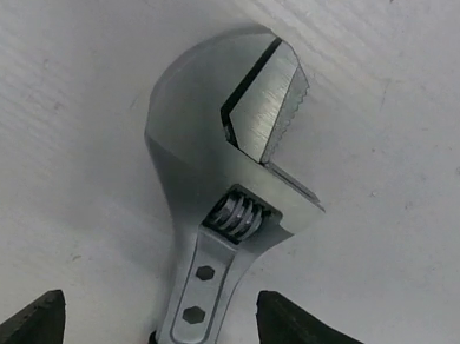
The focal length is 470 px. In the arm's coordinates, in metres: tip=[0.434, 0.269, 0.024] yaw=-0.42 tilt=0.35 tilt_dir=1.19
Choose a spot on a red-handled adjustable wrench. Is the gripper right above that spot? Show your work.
Red-handled adjustable wrench: at (223, 106)
Going straight down, the gripper lands at: (160, 248)
Offset right in the picture ≈ 0.019 m
Offset up in the picture ≈ 0.058 m
Picture right, in the arm's axes = (cos(yaw), sin(yaw)) = (cos(-0.42), sin(-0.42)) = (0.913, -0.408)
Picture up, in the arm's axes = (-sin(yaw), cos(yaw)) = (0.408, 0.913)
Move = offset right × picture right + offset up × picture up = 0.019 × (0.913, -0.408) + 0.058 × (0.408, 0.913) = (0.041, 0.045) m
Target = tip + move = (0.434, 0.269) + (0.041, 0.045) = (0.475, 0.314) m
Distance to move = √(0.041² + 0.045²) = 0.061 m
Lined up (within 0.02 m)? 0.061 ≥ 0.02, so no
